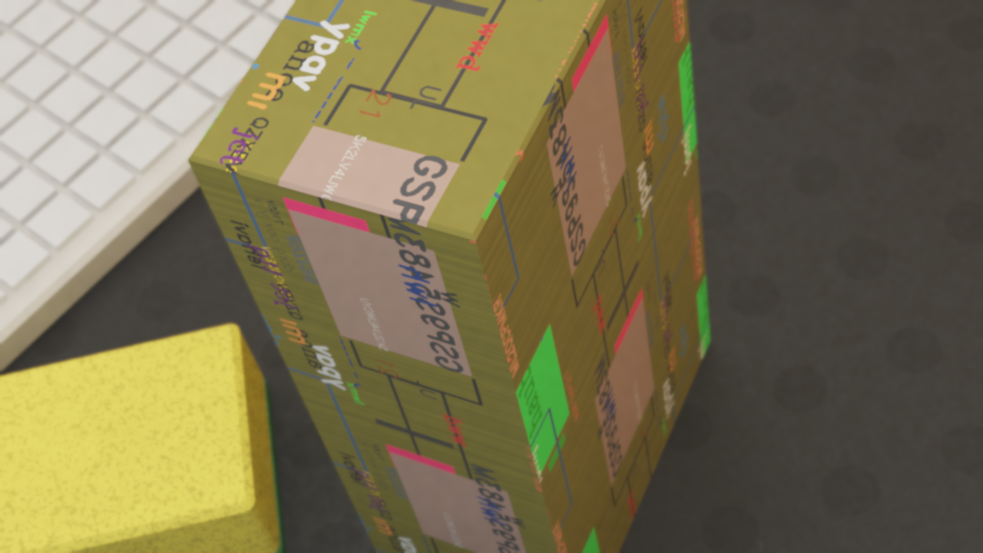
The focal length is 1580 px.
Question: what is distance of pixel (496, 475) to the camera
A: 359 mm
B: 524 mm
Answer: A

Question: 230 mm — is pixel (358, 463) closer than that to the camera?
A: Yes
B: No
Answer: B

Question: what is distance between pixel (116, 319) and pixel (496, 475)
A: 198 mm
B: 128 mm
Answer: A

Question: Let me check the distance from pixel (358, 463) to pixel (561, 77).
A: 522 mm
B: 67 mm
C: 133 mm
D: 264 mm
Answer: C

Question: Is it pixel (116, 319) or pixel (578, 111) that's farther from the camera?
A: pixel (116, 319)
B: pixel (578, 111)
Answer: A

